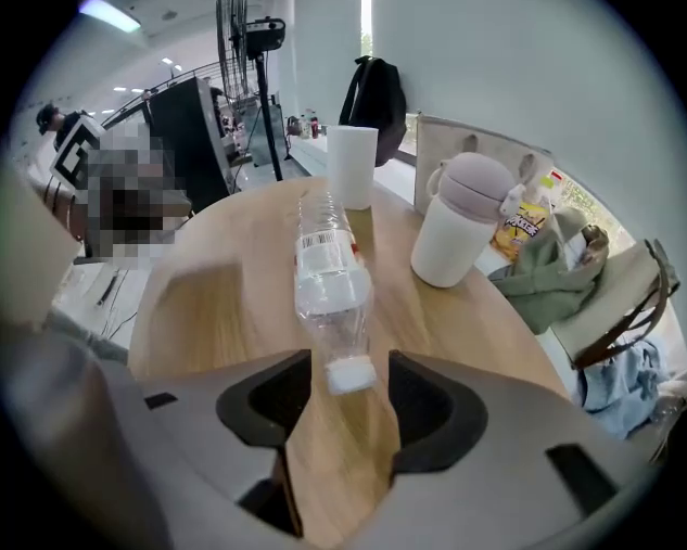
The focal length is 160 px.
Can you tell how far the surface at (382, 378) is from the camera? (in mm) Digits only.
120
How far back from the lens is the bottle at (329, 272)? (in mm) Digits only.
109
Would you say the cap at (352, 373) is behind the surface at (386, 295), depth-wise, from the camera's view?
no
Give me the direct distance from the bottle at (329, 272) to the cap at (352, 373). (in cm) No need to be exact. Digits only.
6
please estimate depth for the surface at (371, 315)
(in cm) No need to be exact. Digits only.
16
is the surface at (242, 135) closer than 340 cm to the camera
yes
